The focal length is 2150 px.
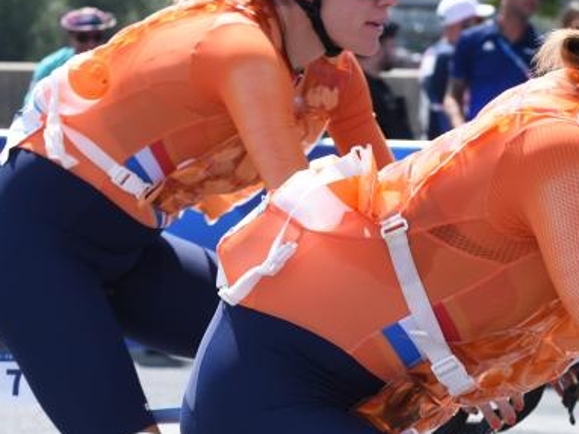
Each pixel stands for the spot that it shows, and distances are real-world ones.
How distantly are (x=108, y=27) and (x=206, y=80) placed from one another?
9.33 m

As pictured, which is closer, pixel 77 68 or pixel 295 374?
pixel 295 374

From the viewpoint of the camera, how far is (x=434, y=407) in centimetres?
361

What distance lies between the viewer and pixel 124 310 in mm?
4765

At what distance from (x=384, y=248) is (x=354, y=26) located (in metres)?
1.21

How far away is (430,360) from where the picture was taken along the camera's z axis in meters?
3.44

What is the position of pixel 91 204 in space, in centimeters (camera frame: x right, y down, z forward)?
(-42, -3, 460)

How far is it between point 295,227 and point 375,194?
0.14m

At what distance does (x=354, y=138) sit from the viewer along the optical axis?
4835 millimetres

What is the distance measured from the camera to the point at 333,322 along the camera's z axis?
3.42 m

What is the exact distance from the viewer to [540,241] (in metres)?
3.21

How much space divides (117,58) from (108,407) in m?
0.76

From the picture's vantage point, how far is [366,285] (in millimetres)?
3412

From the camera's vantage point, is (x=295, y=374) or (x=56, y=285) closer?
(x=295, y=374)

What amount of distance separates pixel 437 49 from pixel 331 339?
35.9 ft

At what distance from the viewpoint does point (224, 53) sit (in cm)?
438

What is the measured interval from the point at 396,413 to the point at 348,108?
1.33m

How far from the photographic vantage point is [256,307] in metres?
3.49

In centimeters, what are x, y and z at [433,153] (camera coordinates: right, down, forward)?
(23, -10, 343)

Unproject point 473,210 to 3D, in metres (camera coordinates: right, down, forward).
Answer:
(0.28, -0.01, 3.32)

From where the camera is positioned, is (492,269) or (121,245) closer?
(492,269)
